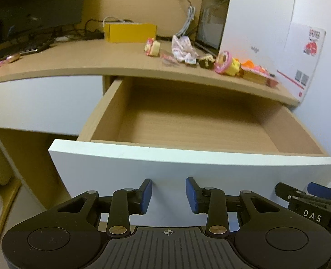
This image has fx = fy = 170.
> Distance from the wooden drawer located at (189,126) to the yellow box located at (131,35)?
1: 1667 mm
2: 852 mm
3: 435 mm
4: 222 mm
3
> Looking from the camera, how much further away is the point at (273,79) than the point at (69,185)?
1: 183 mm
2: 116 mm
1
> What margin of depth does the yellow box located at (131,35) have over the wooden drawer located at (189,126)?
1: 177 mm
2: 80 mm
1
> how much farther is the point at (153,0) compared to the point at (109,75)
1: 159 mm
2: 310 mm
2
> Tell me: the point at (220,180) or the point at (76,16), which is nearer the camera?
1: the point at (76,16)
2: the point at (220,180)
2
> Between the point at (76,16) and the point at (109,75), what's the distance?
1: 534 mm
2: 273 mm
1
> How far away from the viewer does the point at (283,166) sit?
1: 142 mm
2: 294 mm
1
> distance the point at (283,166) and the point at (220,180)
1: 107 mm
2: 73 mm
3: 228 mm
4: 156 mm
2
